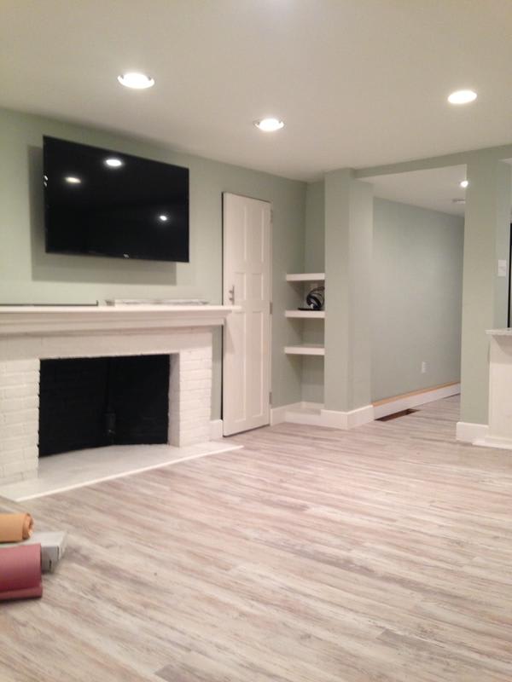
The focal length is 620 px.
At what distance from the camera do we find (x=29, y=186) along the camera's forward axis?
3701mm

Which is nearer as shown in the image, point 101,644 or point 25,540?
point 101,644

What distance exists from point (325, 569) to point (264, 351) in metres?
3.07

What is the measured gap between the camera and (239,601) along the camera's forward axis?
2262mm

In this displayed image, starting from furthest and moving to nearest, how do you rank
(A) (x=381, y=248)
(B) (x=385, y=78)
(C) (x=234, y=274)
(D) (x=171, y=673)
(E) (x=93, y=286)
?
(A) (x=381, y=248) → (C) (x=234, y=274) → (E) (x=93, y=286) → (B) (x=385, y=78) → (D) (x=171, y=673)

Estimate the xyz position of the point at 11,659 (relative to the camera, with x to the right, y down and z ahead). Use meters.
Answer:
(-0.75, 0.98, 1.90)

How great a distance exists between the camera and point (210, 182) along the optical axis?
491 cm

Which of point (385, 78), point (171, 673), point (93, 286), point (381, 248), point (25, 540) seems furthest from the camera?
point (381, 248)

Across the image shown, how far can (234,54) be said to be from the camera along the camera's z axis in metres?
2.85

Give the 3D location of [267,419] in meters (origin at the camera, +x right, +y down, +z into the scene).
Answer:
(0.10, 0.71, 5.54)

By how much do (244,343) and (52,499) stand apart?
2.29m

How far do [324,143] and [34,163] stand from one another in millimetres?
2003

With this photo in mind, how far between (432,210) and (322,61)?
4415 millimetres

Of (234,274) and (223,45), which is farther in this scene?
(234,274)

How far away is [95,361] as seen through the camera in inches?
174

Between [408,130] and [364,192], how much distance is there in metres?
1.39

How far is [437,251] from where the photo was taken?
717 centimetres

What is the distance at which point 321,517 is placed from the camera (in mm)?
3121

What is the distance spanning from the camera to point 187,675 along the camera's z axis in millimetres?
1813

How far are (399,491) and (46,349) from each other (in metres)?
2.26

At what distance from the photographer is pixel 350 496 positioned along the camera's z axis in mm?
3469

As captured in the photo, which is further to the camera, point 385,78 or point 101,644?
point 385,78

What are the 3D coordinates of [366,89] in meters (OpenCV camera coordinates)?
(0.59, -1.34, 3.29)
